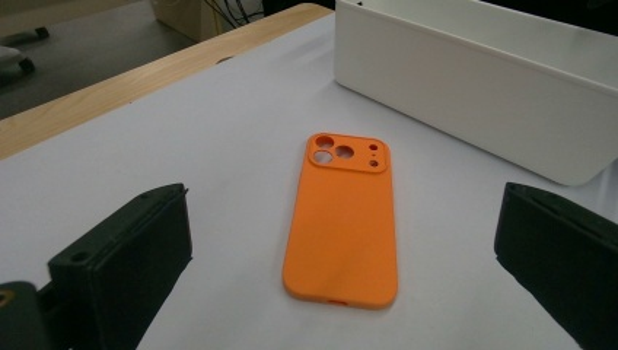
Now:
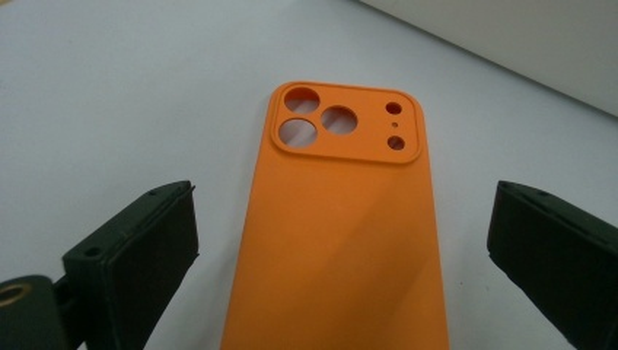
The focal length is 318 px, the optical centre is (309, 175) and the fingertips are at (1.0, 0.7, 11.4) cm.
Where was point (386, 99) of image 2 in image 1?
[369, 143]
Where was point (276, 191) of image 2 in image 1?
[312, 183]
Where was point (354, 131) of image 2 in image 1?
[352, 157]
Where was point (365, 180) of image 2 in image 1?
[357, 179]
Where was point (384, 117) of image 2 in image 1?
[368, 151]
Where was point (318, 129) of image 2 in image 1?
[333, 156]
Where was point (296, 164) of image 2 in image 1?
[322, 171]
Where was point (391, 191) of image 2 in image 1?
[371, 186]
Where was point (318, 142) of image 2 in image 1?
[333, 161]
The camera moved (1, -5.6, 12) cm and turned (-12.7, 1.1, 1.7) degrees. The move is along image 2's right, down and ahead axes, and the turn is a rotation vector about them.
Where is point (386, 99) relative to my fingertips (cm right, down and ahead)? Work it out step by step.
Same point in image 1: (369, 143)
Lens distortion: small
Corrected for the turn = (369, 143) rotated by (12.7, -1.1, -1.7) degrees = (363, 67)
Disparity in y = 67 - 99 = -32 px
Pixels from centre = 67 - 175 = -108 px
Depth = (focal length * move down - pixels from centre * move ahead) / disparity = (318 * (-5.6) - (-108) * 12) / (-32) = (-1780.8 - (-1296)) / (-32) = -484.8 / (-32) = 15.2 cm
Right of the camera = (x - centre x) * depth / focal length = (386 - 309) * 15.2 / 318 = 3.7 cm
Down from the camera = (y - centre y) * depth / focal length = (99 - 175) * 15.2 / 318 = -3.6 cm
Offset = (right, down, depth) - fingertips = (3.7, -3.6, 15.2) - (1.0, 0.7, 11.4) = (2.7, -4.3, 3.8) cm
Between the fingers? no
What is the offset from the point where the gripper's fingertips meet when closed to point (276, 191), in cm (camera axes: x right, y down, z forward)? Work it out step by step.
Same point in image 1: (312, 183)
Lens distortion: small
Corrected for the turn = (312, 183) rotated by (12.7, -1.1, -1.7) degrees = (305, 112)
Disparity in y = 112 - 191 = -79 px
Pixels from centre = 112 - 175 = -63 px
Depth = (focal length * move down - pixels from centre * move ahead) / disparity = (318 * (-5.6) - (-63) * 12) / (-79) = (-1780.8 - (-756)) / (-79) = -1024.8 / (-79) = 13.0 cm
Right of the camera = (x - centre x) * depth / focal length = (276 - 309) * 13.0 / 318 = -1.3 cm
Down from the camera = (y - centre y) * depth / focal length = (191 - 175) * 13.0 / 318 = 0.7 cm
Offset = (right, down, depth) - fingertips = (-1.3, 0.7, 13.0) - (1.0, 0.7, 11.4) = (-2.3, 0.0, 1.6) cm
Between the fingers? maybe
